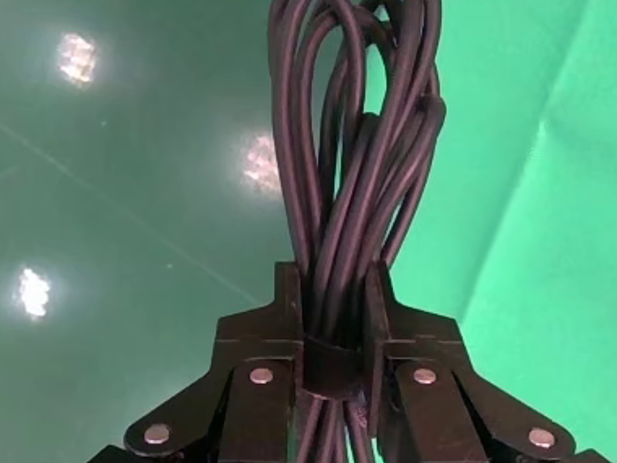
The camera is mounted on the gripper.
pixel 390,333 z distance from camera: 5.4 inches.
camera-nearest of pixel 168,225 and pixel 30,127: Pixel 168,225.
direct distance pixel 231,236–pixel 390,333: 15.1 inches.
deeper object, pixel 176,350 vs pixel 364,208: Pixel 176,350.
